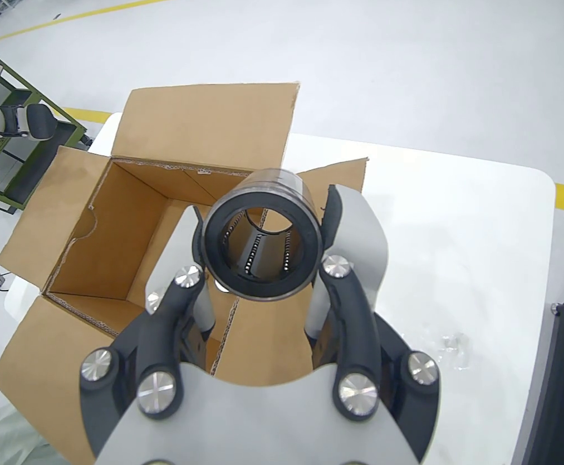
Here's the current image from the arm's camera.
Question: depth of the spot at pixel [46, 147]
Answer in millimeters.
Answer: 1616 millimetres

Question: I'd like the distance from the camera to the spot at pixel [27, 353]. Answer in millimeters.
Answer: 320 millimetres

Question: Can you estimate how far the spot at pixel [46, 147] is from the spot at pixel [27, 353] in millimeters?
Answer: 1950 millimetres

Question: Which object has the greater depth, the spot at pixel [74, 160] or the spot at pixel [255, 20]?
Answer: the spot at pixel [255, 20]

